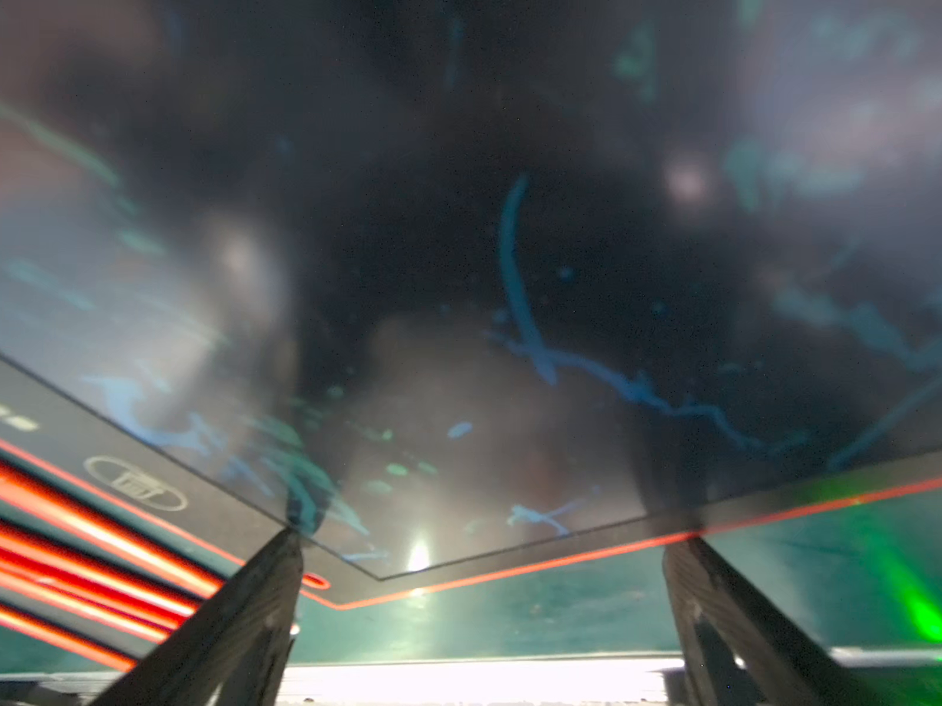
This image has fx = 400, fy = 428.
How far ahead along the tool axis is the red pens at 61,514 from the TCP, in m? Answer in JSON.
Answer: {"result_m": 0.009}
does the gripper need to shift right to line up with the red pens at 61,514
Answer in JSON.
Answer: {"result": false}
